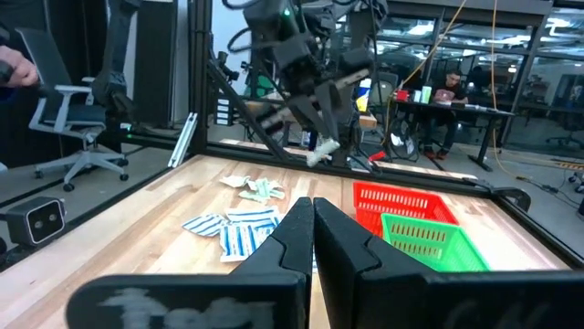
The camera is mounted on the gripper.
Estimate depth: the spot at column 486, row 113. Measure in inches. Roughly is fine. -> roughly 135 in
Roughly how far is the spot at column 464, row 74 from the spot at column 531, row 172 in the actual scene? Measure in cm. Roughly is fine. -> roughly 146 cm
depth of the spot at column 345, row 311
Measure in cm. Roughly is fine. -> roughly 7 cm
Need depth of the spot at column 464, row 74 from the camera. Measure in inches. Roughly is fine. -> roughly 145 in
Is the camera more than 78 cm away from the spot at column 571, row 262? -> no
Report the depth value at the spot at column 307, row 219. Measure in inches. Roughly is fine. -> roughly 3 in
